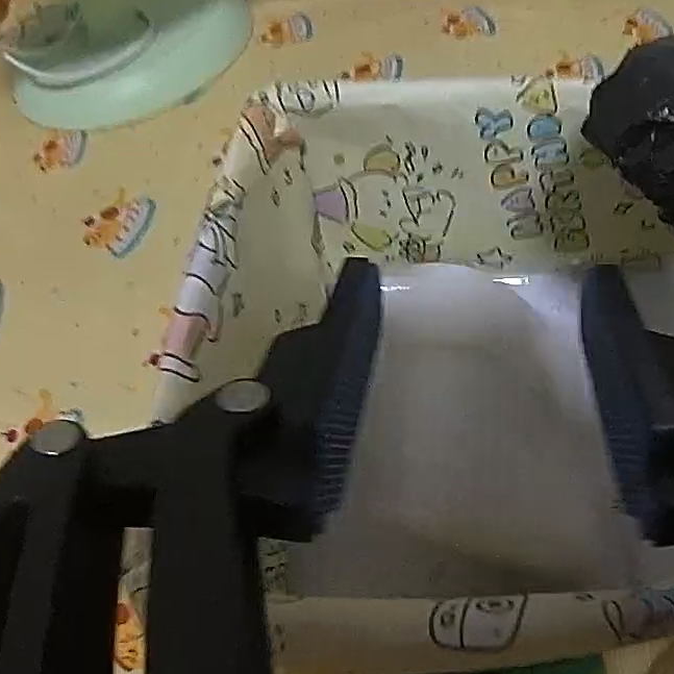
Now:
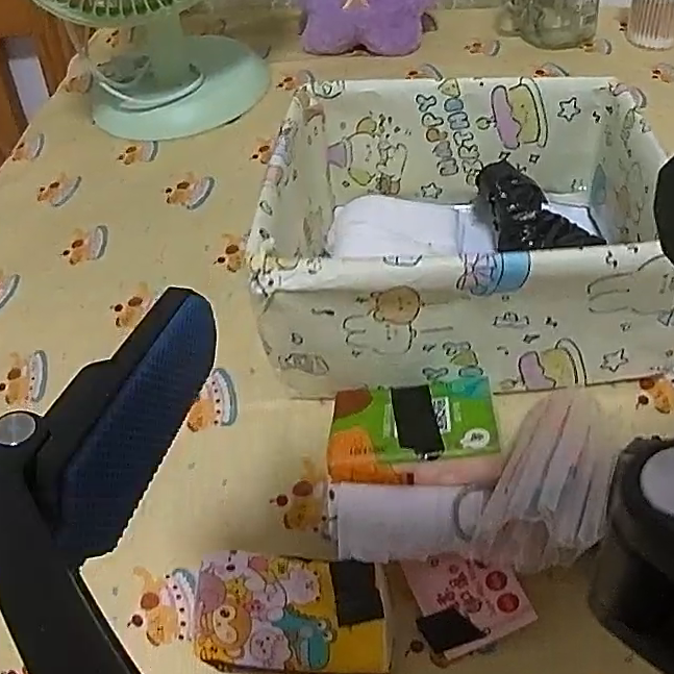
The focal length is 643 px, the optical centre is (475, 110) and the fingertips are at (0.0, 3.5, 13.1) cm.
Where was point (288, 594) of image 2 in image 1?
out of view
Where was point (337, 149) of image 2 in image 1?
[329, 196]
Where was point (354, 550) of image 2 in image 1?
out of view
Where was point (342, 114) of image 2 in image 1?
[337, 141]
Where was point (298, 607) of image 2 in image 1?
out of view
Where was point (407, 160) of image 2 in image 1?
[455, 216]
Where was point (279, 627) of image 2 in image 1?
out of view
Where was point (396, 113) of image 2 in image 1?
[437, 141]
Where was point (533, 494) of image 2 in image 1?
out of view
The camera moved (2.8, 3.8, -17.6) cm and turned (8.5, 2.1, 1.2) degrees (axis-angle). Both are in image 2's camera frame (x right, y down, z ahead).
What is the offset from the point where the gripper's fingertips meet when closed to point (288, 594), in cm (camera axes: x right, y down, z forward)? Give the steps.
Same point in image 1: out of view, so can't triangulate
Estimated depth ≈ 18.2 cm
Right of the camera ≈ -7.0 cm
Down from the camera ≈ 18.1 cm
From the fingertips = (right, down, depth) - fingertips = (-7.0, 18.1, 18.2) - (0.0, 3.5, 13.1) = (-7.0, 14.6, 5.1) cm
Would the fingertips close on that exact spot? no
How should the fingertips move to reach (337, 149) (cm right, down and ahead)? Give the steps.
Same point in image 1: (329, 196)
Lens distortion: small
Without the rotation = (329, 196) rotated by (-8.5, -2.1, -1.2) degrees = (302, 301)
Parallax in y = 301 - 149 = 152 px
Pixels from centre = 301 - 110 = 191 px
Depth = (focal length × move down - pixels from centre × move ahead) / parallax = (643 × 3.8 - 191 × (-17.6)) / 152 = (2443.4 - (-3361.6)) / 152 = 5805 / 152 = 38.2 cm
Right of the camera ≈ -8.4 cm
Down from the camera ≈ 2.3 cm
From the fingertips = (right, down, depth) - fingertips = (-8.4, 2.3, 38.2) - (0.0, 3.5, 13.1) = (-8.4, -1.2, 25.1) cm
Would the fingertips close on that exact spot? no
